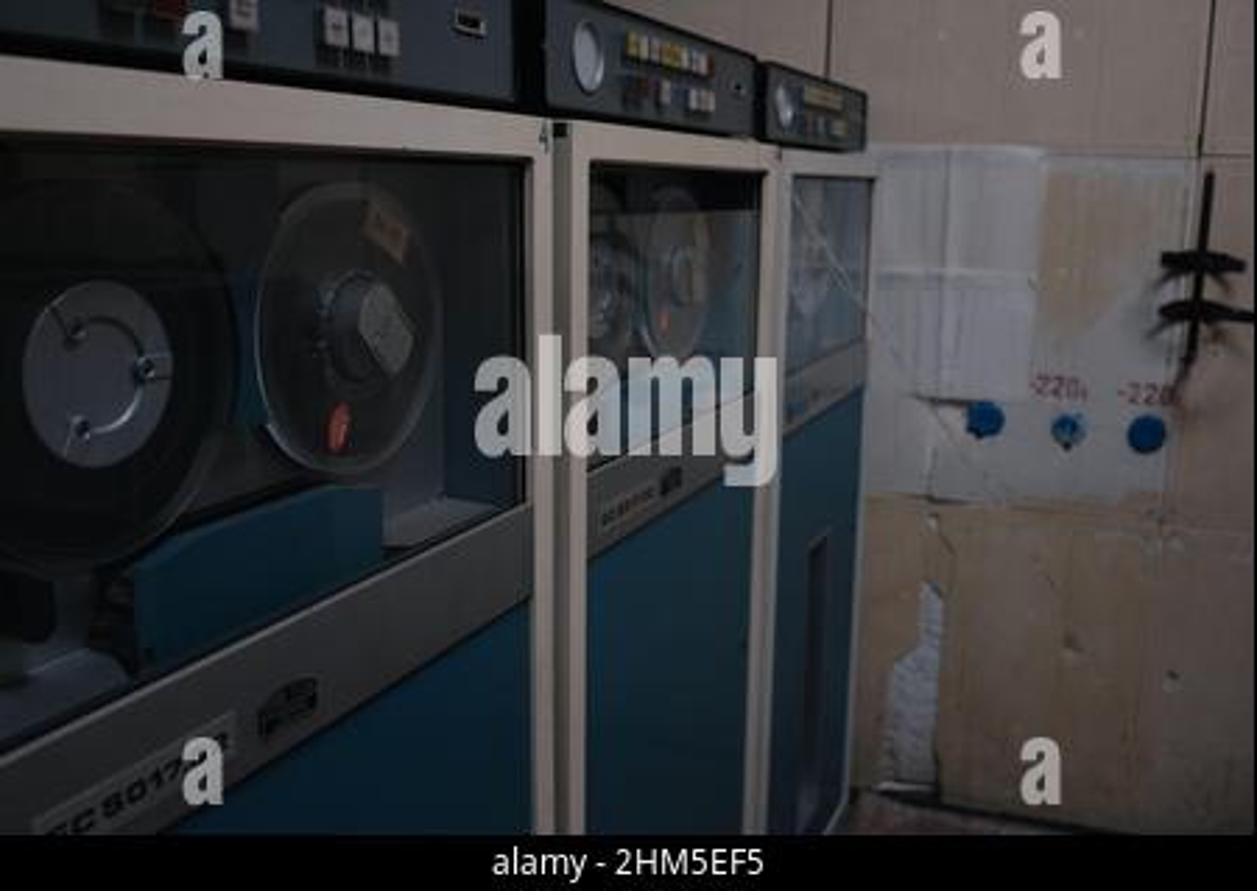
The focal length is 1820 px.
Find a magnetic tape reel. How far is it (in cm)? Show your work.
Pixel: (347, 330)
Edges: (342, 476), (350, 182)
Size in the image = sqrt((350 - 342)^2 + (476 - 182)^2) = 294 px
Physical size: about 26.7 cm
Depth = focal length * physical size / size in the image = 1820 * 26.7 / 294 = 165.3 cm
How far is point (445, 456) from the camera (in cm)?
180.7
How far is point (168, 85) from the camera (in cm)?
141.8
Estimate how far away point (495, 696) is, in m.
1.778
